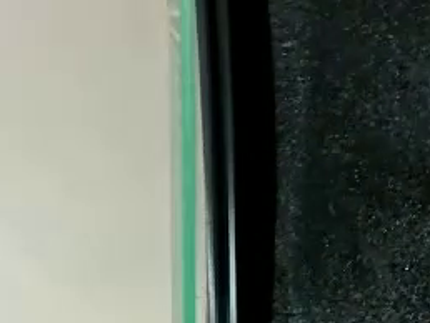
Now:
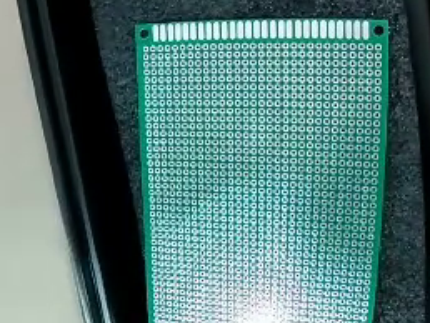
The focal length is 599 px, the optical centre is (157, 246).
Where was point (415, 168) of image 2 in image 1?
out of view
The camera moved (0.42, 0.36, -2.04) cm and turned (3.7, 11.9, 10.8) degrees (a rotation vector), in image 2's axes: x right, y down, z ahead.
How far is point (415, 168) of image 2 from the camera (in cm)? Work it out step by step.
Match in image 1: out of view, so can't triangulate
Depth ≈ 17.3 cm
